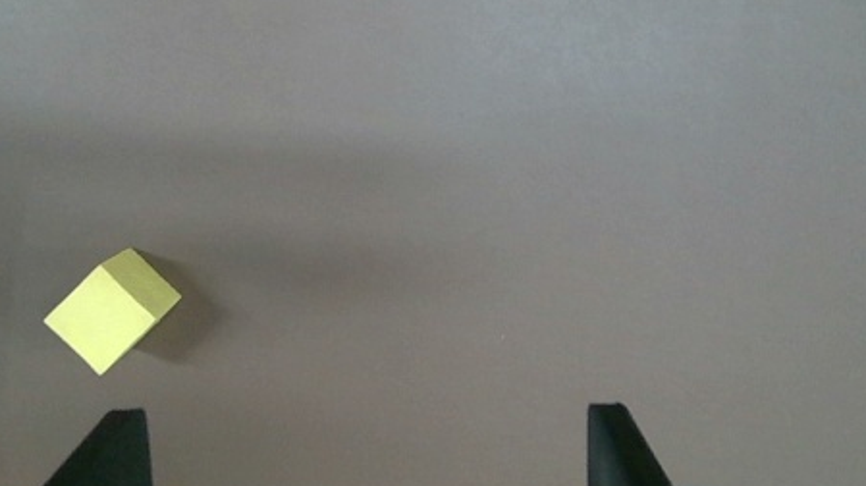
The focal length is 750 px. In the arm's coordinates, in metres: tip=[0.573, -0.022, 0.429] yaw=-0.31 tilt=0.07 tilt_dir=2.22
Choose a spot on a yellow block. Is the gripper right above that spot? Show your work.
Yellow block: pixel (120, 299)
Spot straight below the gripper: (431, 176)
Error right in the image ≈ -0.231 m
Error up in the image ≈ -0.083 m
Image right, in the arm's axes = (cos(yaw), sin(yaw)) = (cos(-0.31), sin(-0.31)) = (0.952, -0.305)
Image up, in the arm's axes = (-sin(yaw), cos(yaw)) = (0.305, 0.952)
Move = error right × image right + error up × image up = -0.231 × (0.952, -0.305) + (-0.083) × (0.305, 0.952) = (-0.245, -0.009) m
Target = tip + move = (0.573, -0.022) + (-0.245, -0.009) = (0.328, -0.031) m
Length of the move = √((-0.245)² + (-0.009)²) = 0.245 m
Lined up (within 0.02 m)? 0.245 ≥ 0.02, so no
